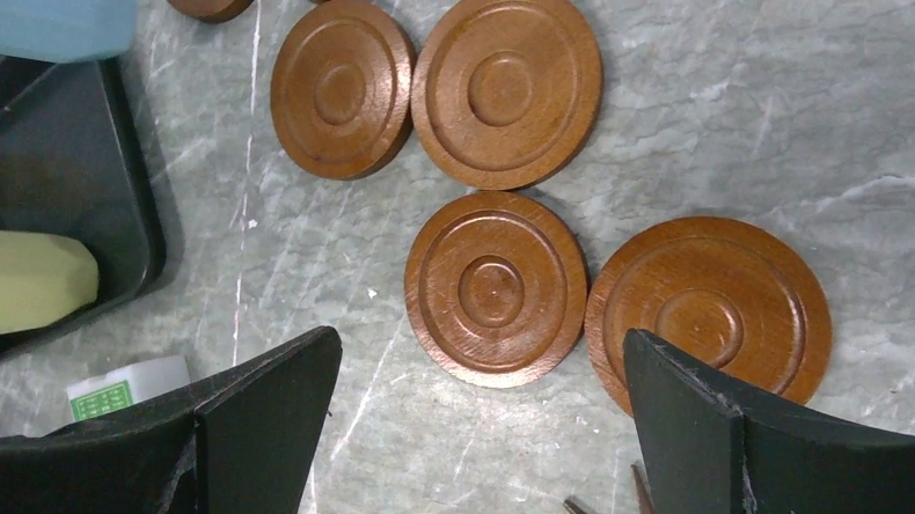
How far must you still advance to be level with the light blue cup at (x=77, y=34)? 19.4 centimetres
right shift needed to reach the light blue cup at (x=77, y=34)? True or false? False
